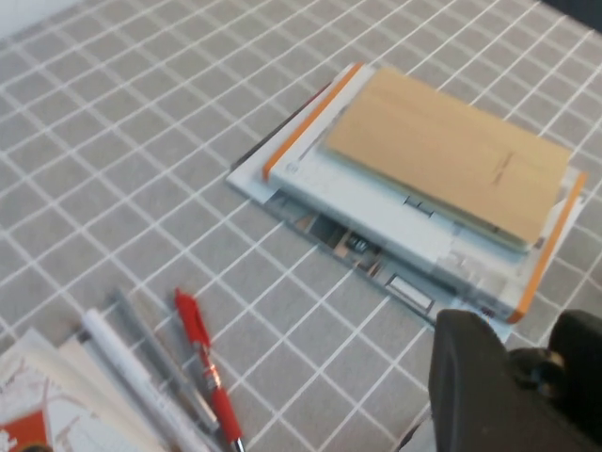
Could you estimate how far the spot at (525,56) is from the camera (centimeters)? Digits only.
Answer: 68
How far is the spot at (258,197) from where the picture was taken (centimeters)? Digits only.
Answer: 53
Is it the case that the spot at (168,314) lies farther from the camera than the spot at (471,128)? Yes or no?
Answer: No.
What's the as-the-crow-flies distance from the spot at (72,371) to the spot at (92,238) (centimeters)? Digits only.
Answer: 13
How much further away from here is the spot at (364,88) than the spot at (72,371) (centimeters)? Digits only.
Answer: 17
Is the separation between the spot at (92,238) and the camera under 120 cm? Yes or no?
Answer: Yes.
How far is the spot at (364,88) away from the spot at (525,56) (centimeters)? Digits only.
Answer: 24
